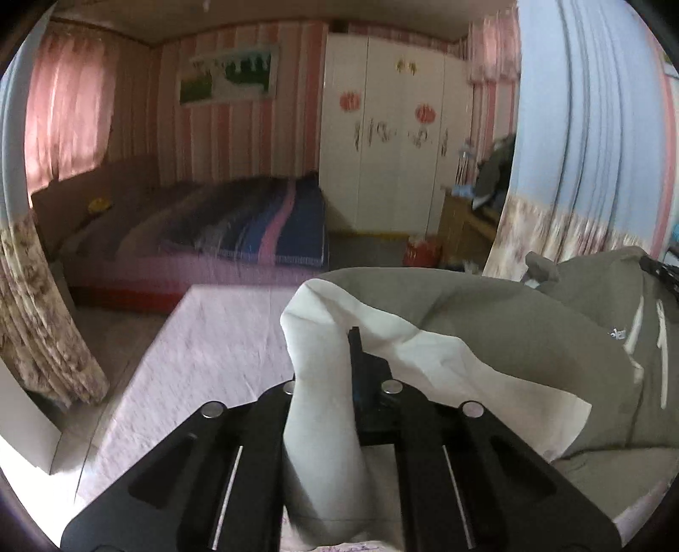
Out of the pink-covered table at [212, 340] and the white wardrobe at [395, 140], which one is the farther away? the white wardrobe
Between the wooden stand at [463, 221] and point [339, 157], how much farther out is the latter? The gap is 58 cm.
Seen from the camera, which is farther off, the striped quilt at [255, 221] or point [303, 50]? Point [303, 50] sits farther back.
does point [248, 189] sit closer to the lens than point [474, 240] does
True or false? false
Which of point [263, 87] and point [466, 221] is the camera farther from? That would be point [263, 87].
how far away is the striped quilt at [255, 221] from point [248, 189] Best guess: 100 cm.
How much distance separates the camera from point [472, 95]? About 207 cm.
